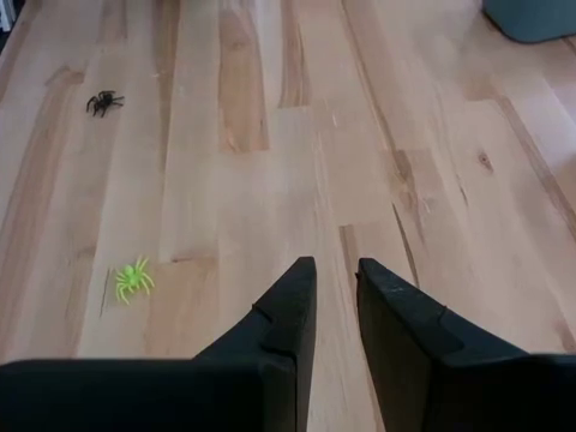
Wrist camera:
**Is the direct distance between the small black spider at pixel x=102, y=101 and the gripper's fingertips over 72 centimetres? Reply YES or NO.**
NO

**Holding the camera still, in which sideways direction must the green spider at pixel x=132, y=277 be moved to be centred in the image?**
right

**Where is the green spider at pixel x=132, y=277 vertically in the frame compared to the small black spider at pixel x=102, y=101, up or down?**
down

